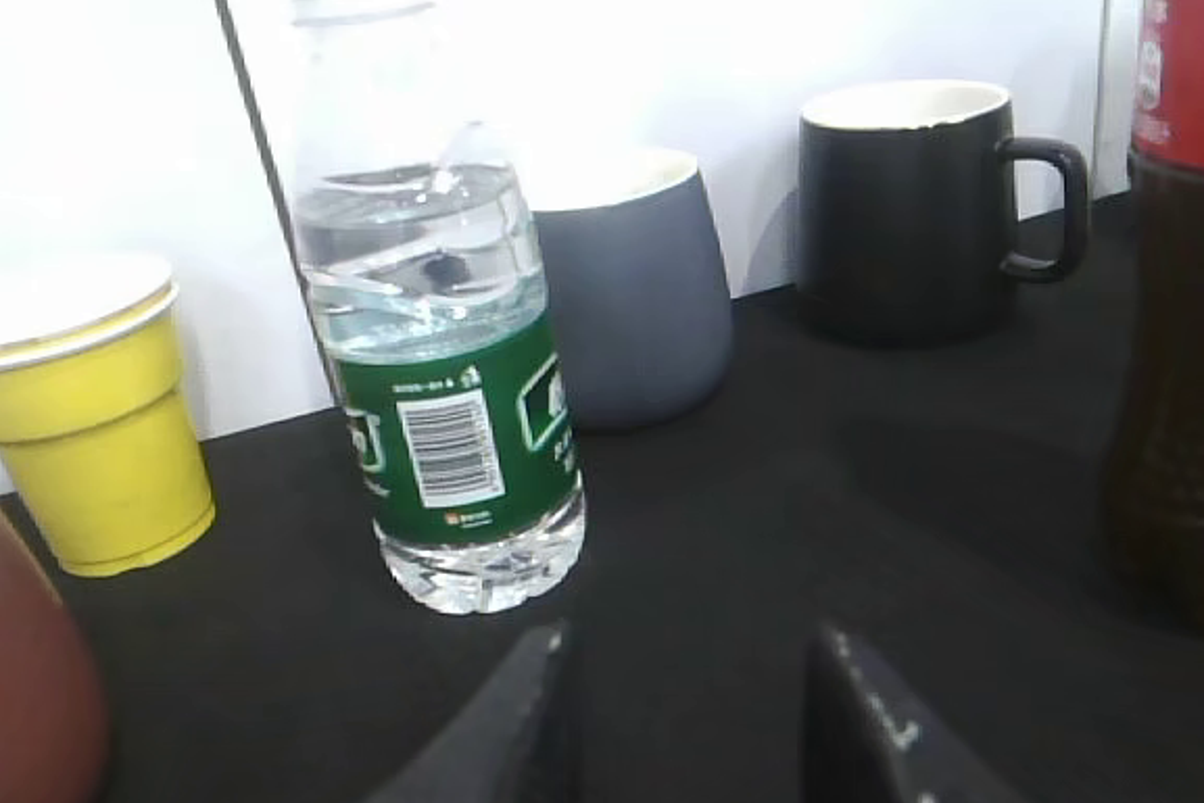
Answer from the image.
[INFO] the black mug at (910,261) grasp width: 107 mm
